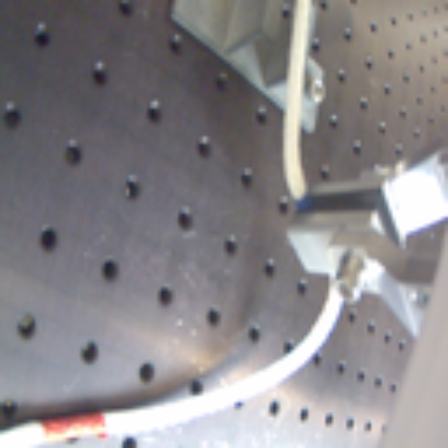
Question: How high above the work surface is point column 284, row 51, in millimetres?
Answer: 16 mm.

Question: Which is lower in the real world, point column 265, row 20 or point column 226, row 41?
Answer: Point column 226, row 41.

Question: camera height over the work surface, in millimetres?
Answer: 132 mm.

